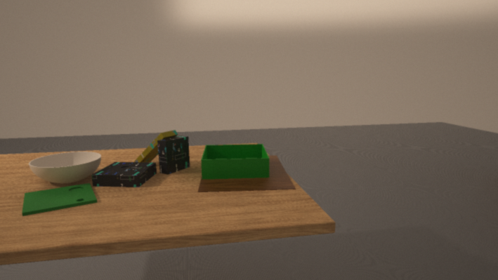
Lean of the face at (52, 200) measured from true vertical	90°
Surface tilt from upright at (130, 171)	89°
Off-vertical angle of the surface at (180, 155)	0°
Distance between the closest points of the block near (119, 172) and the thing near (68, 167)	0.021 metres
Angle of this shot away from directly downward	79°
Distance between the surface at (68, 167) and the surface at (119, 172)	0.137 metres
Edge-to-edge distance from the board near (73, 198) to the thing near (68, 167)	0.029 metres
